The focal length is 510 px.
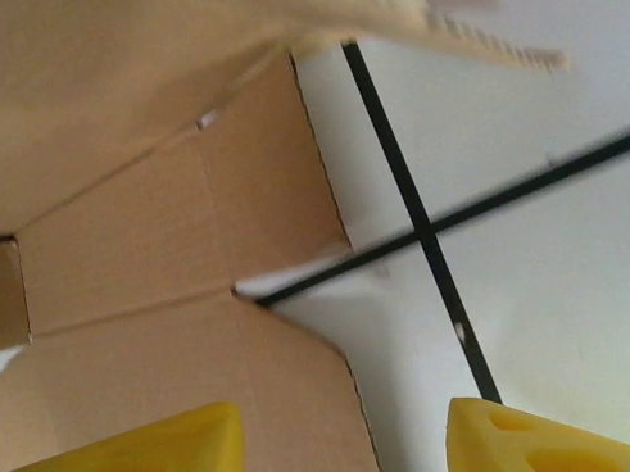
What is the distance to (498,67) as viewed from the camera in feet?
0.31

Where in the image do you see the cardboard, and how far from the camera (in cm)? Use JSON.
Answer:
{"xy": [153, 262], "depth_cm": 17.1}

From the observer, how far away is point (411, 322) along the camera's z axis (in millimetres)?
112

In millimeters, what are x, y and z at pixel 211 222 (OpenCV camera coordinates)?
(-30, -4, 150)

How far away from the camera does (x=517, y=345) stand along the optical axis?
0.319ft

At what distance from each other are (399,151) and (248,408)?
0.287 ft

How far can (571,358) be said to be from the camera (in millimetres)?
91

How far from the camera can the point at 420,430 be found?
0.372ft

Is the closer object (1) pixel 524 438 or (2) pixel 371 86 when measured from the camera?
(1) pixel 524 438

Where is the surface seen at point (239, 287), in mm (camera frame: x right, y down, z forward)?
(-22, 15, 146)

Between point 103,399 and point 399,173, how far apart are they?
15.9cm

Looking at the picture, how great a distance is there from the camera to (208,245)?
0.498 ft

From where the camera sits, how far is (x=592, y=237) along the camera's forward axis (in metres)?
0.09

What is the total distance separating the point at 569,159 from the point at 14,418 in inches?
11.17

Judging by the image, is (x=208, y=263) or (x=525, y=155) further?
(x=208, y=263)

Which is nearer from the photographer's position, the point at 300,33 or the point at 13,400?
the point at 300,33

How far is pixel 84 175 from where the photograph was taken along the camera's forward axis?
0.17 m
